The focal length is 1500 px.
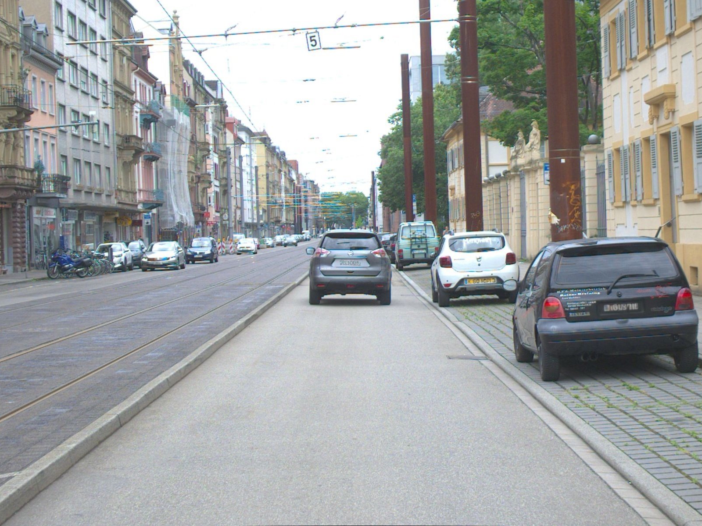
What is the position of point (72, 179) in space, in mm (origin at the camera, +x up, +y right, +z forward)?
(4417, -14733, 79628)

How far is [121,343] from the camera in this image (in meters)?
20.4

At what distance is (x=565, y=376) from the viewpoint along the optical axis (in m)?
14.8

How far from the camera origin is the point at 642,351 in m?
14.6

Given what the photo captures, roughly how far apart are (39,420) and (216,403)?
2.10 m

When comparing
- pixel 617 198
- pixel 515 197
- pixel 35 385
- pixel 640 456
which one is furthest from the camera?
pixel 515 197

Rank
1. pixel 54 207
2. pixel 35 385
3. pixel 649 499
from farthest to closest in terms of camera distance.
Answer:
pixel 54 207, pixel 35 385, pixel 649 499

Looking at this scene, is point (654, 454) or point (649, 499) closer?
point (649, 499)

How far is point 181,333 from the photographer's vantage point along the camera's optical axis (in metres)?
22.3

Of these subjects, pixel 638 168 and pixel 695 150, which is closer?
pixel 695 150

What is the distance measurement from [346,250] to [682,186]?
23.6ft

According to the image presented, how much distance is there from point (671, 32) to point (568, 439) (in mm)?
21269

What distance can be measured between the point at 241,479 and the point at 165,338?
472 inches

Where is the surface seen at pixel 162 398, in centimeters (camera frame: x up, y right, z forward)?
(-120, -167, 1341)

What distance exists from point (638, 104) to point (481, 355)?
727 inches

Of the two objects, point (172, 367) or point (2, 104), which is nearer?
point (172, 367)

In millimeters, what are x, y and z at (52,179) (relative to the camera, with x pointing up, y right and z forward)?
(4375, -15591, 78722)

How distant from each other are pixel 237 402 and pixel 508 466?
13.9 ft

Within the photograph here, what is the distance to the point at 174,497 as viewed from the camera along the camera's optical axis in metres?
8.73

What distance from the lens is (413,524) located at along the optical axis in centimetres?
788

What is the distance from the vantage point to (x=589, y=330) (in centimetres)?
1459

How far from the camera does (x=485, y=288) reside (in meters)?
31.2

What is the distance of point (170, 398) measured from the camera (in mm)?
13889
